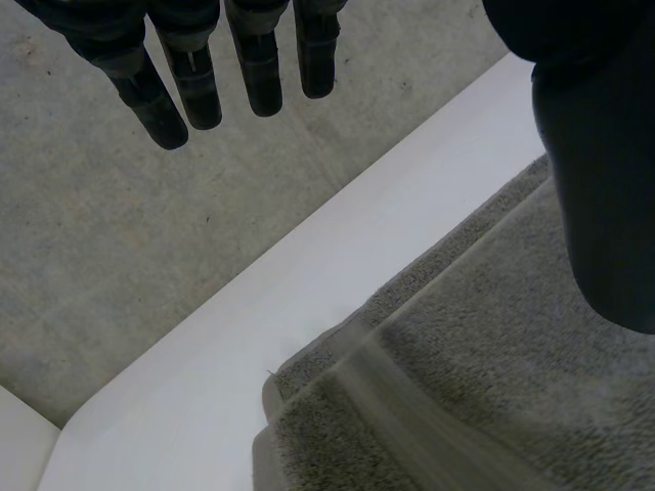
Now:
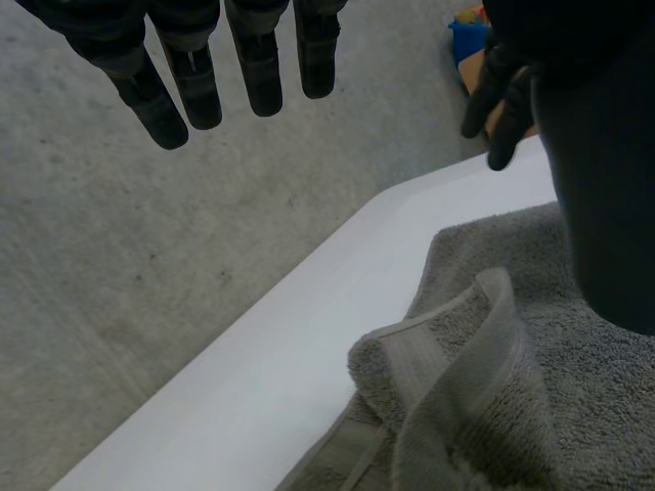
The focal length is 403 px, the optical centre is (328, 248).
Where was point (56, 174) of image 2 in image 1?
out of view
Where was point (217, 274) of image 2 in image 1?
[399, 84]
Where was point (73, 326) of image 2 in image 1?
[288, 118]
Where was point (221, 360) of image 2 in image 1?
[411, 153]
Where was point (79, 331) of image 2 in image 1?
[292, 123]
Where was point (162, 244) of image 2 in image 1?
[354, 50]
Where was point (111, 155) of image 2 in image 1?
out of view
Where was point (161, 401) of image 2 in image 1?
[358, 185]
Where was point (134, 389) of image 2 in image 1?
[332, 177]
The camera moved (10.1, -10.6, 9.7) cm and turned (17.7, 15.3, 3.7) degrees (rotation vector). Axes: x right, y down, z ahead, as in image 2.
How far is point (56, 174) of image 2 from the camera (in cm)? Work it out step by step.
Match in image 1: out of view, so can't triangulate
Estimated depth ≈ 55.4 cm
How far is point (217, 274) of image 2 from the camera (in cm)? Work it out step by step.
Match in image 1: (399, 84)
Lens distortion: small
With the camera's turn undone = (399, 84) rotated by (-17.7, -15.3, -3.7) degrees = (283, 217)
Shift in x = 283 - 217 = 66 px
Pixels from centre = 283 - 328 = -45 px
Depth = (focal length * move right - pixels from centre * move ahead) / shift = (403 * 10.1 - (-45) * 9.7) / 66 = (4070.3 - (-436.5)) / 66 = 4506.8 / 66 = 68.3 cm
